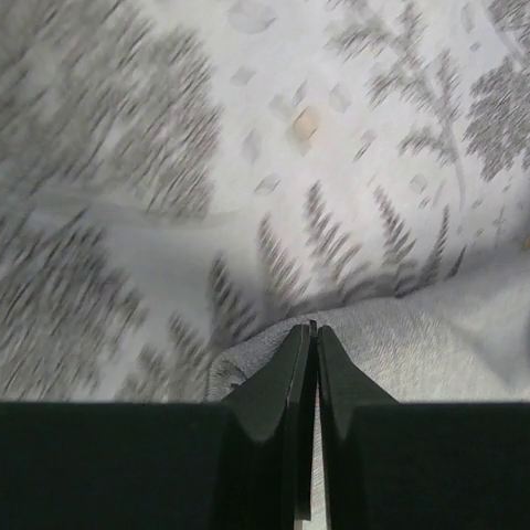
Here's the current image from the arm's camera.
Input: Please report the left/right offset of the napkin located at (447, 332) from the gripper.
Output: Right 5.7 cm
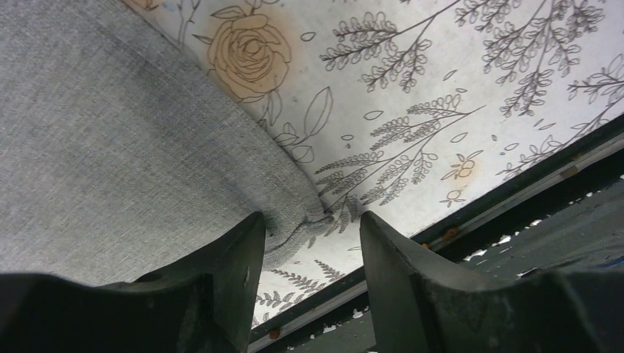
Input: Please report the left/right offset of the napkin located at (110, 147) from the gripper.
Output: Left 8.0 cm
